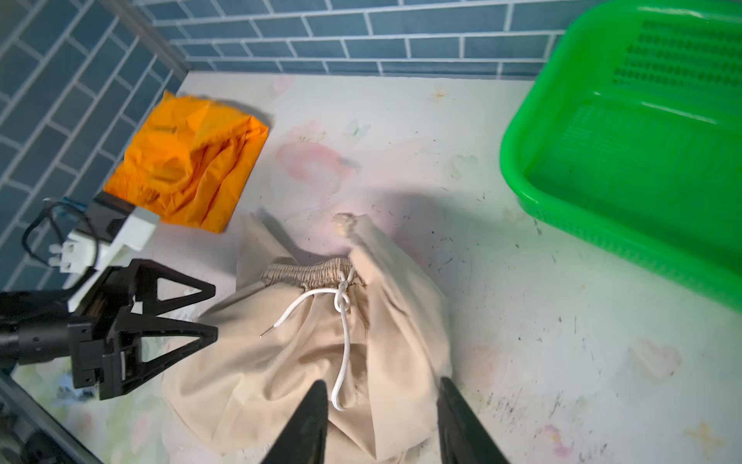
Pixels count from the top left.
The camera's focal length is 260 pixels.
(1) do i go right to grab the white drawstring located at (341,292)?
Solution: no
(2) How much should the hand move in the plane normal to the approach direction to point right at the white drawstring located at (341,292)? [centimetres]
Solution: It's 3.8 cm to the left and 10.2 cm down in the gripper's frame.
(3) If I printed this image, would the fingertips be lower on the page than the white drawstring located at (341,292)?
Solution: Yes.
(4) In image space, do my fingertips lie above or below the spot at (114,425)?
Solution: In the shot, the fingertips are above the spot at (114,425).
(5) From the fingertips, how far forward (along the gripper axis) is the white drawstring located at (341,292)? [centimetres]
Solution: Still 18.8 cm.
